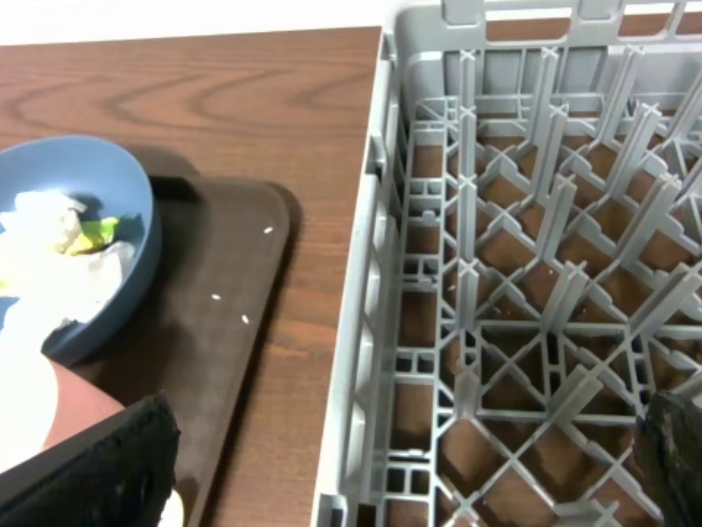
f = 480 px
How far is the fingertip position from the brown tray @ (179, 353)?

278 mm

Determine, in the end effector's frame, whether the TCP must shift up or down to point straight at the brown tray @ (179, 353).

Down

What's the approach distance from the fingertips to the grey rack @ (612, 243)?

221 mm

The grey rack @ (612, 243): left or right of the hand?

Right

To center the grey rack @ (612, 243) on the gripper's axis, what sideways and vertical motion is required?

Right 139 mm; down 49 mm

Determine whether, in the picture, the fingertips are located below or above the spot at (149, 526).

Above

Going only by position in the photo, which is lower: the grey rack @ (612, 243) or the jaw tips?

The jaw tips

